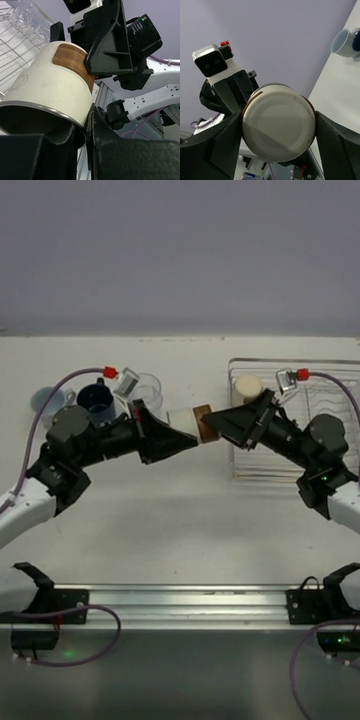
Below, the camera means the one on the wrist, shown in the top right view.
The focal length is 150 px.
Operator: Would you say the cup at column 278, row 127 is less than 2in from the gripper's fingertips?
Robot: Yes
